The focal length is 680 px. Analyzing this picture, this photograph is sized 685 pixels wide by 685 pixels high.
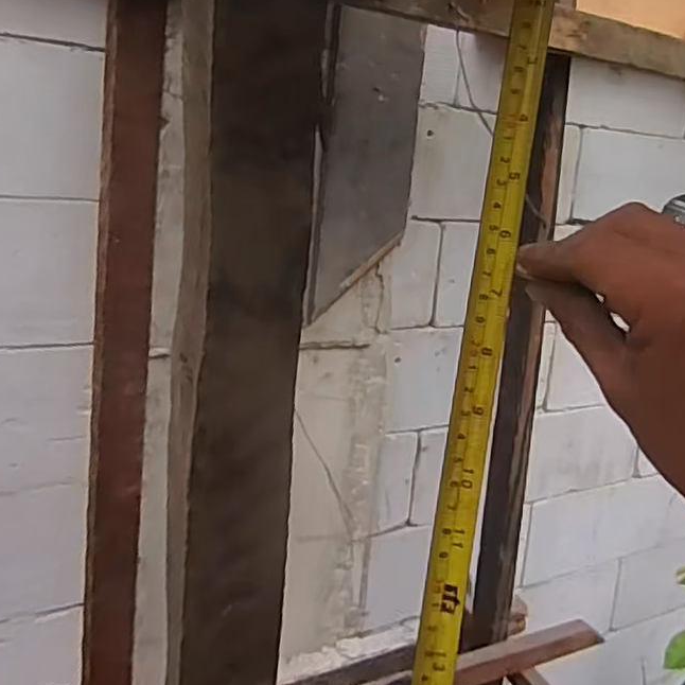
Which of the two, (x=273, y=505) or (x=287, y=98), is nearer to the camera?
(x=287, y=98)

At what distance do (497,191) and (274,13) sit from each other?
11.6cm

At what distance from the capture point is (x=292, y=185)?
0.259m

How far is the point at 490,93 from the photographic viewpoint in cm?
110.2

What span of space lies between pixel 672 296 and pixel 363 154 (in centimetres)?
89.4

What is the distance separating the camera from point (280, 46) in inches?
9.31

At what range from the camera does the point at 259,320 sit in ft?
0.894

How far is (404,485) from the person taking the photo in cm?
131.0

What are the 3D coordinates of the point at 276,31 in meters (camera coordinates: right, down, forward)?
(-0.023, -0.113, 0.233)

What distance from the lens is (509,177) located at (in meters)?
0.276

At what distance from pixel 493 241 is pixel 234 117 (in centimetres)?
11.7

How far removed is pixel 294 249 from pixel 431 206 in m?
0.924

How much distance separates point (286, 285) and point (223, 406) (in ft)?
0.172

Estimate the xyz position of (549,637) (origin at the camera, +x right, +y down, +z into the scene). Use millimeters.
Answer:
(375, 505, 1245)

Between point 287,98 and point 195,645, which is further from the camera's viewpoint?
point 195,645

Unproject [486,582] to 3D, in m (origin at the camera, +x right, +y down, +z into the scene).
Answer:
(0.257, 0.399, 1.217)

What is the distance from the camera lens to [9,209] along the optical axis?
3.035 ft

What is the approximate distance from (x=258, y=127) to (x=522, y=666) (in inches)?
46.60

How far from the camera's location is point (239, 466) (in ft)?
0.957

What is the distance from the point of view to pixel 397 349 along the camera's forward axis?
4.015 ft
